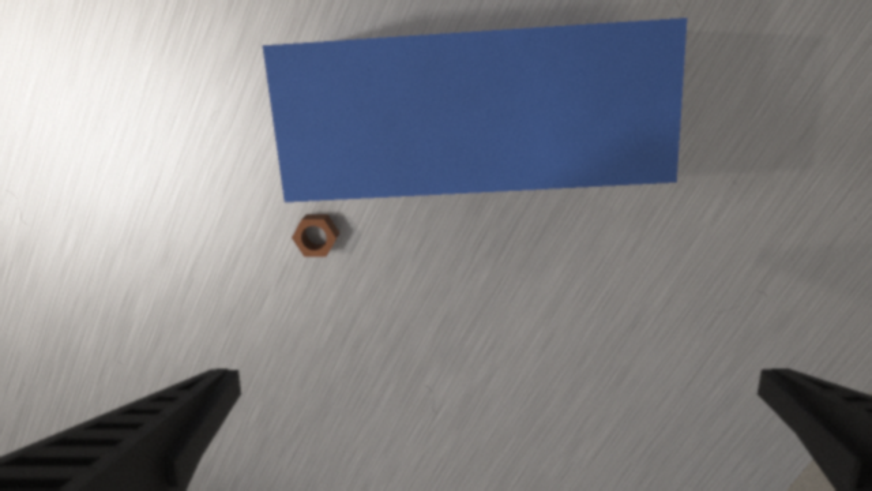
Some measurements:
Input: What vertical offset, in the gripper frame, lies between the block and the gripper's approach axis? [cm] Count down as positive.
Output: -4.6
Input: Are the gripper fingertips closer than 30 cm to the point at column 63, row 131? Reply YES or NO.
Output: YES.
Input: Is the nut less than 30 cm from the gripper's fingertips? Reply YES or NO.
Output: YES.
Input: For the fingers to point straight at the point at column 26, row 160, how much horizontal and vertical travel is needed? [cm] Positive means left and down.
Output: (18.3, -2.2)
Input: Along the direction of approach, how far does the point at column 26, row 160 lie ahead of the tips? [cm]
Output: 14.0
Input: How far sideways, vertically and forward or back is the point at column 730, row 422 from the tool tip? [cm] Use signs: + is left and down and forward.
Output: (-12.1, 9.6, 13.6)
